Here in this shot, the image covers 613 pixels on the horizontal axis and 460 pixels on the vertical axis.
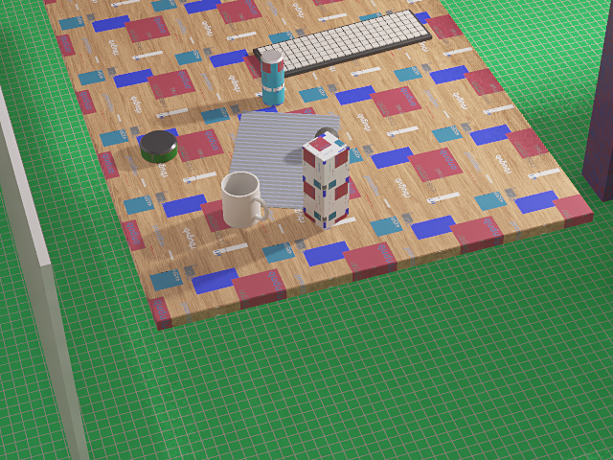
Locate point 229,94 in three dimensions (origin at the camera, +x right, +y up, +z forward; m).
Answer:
(-0.186, 0.326, 3.282)

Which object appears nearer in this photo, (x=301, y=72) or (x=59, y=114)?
(x=301, y=72)

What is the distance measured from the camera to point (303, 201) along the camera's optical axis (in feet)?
9.651

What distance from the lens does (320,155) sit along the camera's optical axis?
110.58 inches

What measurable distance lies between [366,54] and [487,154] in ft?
1.509

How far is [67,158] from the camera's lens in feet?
15.010

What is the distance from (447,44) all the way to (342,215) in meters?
0.699

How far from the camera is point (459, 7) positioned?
519.5 cm

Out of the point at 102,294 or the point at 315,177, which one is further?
the point at 102,294

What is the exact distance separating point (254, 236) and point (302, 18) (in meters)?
0.815

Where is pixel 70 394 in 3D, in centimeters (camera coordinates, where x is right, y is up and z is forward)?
(-48.3, -33.6, 278.8)

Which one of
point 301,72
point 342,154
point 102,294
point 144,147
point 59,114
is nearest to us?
point 342,154

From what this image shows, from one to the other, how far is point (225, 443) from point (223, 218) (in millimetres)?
958

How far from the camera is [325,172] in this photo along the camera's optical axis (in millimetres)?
2819

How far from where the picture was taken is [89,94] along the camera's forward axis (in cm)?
328.8

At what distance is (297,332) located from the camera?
13.105ft

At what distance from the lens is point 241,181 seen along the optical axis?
9.679 feet
